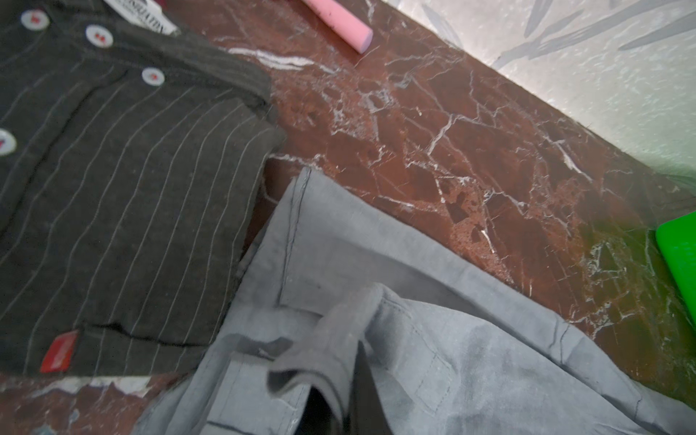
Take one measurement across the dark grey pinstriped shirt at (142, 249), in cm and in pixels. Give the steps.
Physical span ≈ 19.0 cm
Edge pixels: (142, 29), (142, 374)
Apparent span = 374 - 29 = 345 px
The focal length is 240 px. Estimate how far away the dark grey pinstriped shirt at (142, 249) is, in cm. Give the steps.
Distance = focal length · physical span / apparent span = 240 · 19.0 / 345 = 13.2 cm
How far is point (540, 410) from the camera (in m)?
0.21
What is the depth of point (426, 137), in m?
0.30
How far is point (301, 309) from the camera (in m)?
0.18
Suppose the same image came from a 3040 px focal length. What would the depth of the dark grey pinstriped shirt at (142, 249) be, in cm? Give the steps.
Distance = focal length · physical span / apparent span = 3040 · 19.0 / 345 = 167.4 cm
